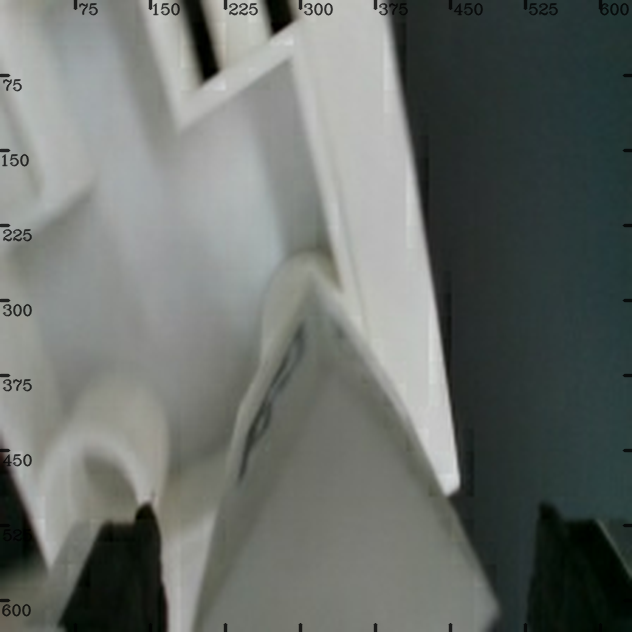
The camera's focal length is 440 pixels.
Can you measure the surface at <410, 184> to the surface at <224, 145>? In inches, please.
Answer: 2.4 in
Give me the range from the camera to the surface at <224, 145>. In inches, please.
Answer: 5.7 in
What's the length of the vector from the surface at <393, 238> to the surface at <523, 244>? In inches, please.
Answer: 2.5 in
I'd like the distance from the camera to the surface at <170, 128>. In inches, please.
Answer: 5.6 in
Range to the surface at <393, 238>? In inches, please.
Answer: 5.1 in
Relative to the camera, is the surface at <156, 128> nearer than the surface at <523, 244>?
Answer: yes
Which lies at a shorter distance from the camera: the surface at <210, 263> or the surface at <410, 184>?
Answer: the surface at <410, 184>
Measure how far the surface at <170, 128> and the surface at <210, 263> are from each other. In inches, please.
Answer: 1.1 in
